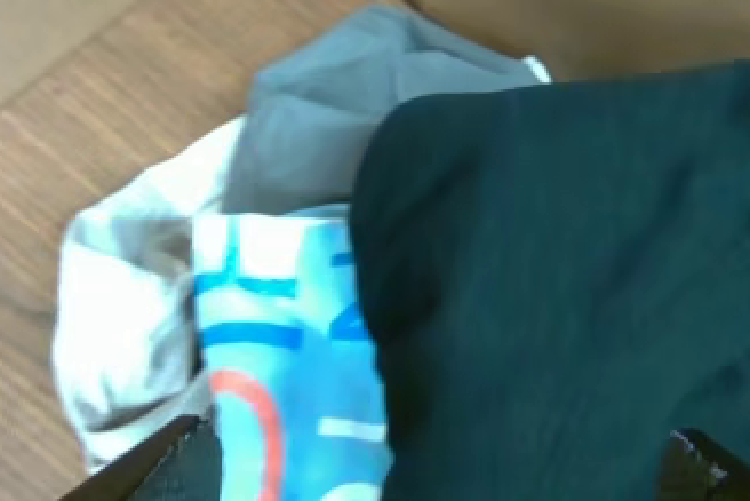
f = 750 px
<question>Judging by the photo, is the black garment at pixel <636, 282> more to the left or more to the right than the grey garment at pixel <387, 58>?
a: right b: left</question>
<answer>a</answer>
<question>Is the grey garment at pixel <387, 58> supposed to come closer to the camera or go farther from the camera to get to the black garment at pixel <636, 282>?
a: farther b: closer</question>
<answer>b</answer>
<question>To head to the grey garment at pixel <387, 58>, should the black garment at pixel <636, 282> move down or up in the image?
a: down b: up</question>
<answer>b</answer>
